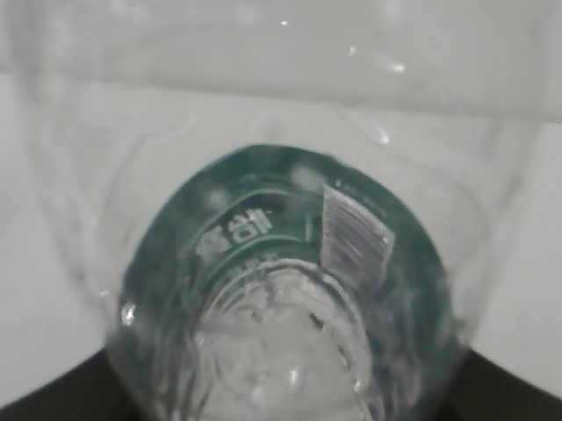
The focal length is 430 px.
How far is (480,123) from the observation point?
1.433 ft

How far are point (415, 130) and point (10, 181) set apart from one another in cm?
38.7

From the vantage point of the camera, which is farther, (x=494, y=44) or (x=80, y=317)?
(x=494, y=44)

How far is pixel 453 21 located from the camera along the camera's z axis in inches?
15.73

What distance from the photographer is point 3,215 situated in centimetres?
36.3

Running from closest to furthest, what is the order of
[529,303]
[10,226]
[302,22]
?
[529,303] < [10,226] < [302,22]

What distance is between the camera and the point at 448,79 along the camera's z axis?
44.0 centimetres

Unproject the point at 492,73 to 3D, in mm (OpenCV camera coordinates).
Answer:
(204, -119, 424)

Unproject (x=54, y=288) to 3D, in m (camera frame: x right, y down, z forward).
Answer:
(-0.161, 0.066, 0.305)

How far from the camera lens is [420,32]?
414 millimetres

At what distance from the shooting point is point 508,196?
1.169 ft

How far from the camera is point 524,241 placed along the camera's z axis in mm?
319

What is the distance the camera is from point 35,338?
0.275 meters

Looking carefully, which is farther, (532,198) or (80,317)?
(532,198)

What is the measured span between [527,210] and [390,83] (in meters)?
0.189

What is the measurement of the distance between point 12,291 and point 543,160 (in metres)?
0.440

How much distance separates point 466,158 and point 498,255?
0.116 meters

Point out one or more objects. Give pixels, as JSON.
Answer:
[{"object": "clear ribbed green-labelled plastic bottle", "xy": [282, 262]}]
